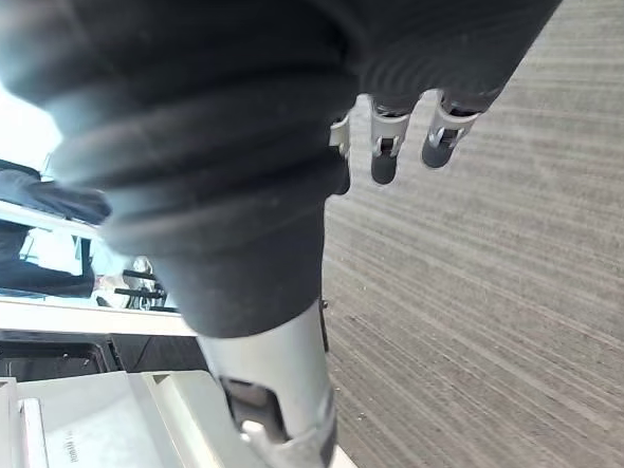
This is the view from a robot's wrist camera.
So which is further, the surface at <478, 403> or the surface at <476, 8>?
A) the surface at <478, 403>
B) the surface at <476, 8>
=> A
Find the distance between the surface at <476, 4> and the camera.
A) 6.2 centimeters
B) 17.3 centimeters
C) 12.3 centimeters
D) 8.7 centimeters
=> A
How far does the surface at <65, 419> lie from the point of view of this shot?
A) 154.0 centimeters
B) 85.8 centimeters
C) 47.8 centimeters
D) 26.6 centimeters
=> C
